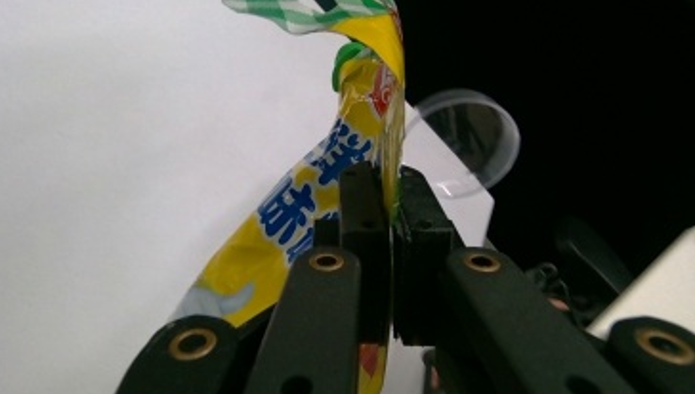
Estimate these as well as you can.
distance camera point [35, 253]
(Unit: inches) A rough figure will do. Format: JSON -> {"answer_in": 9}
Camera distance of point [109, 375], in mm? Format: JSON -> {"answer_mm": 218}
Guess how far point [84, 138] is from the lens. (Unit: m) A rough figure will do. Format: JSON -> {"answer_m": 0.27}
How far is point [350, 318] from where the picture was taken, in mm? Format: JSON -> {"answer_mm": 62}
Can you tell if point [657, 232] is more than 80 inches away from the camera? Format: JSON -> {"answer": false}
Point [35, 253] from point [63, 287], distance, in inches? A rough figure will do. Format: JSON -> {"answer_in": 1}
